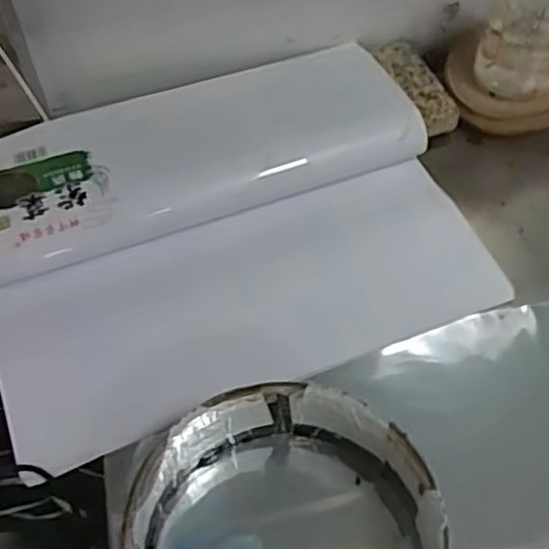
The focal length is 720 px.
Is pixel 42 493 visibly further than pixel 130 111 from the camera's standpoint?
No

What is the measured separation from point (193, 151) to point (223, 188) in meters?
0.048

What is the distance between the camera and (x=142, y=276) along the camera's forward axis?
67.7cm

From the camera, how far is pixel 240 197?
697mm

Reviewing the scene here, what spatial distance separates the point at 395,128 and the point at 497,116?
128 mm

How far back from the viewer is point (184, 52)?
75.2cm

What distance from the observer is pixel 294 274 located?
689 mm

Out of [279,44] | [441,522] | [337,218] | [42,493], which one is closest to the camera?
[441,522]

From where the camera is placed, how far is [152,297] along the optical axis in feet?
2.213

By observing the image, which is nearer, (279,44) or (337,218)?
(337,218)

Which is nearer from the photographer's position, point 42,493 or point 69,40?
point 42,493

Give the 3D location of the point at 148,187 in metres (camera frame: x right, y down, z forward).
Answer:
(-0.119, -0.082, 0.677)

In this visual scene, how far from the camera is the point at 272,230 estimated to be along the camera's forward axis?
0.701m

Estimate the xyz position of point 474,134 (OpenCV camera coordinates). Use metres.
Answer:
(0.212, -0.149, 0.761)

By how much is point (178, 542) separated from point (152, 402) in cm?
12.3

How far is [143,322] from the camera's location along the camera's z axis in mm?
668

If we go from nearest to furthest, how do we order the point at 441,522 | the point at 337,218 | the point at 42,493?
the point at 441,522 → the point at 42,493 → the point at 337,218

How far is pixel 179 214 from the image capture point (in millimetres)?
683

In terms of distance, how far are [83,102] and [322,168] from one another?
27.9 centimetres

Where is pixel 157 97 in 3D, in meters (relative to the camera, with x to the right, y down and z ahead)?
(-0.123, -0.186, 0.757)

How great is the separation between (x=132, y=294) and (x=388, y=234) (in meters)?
0.250

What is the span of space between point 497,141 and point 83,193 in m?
0.433

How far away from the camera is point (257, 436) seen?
571mm
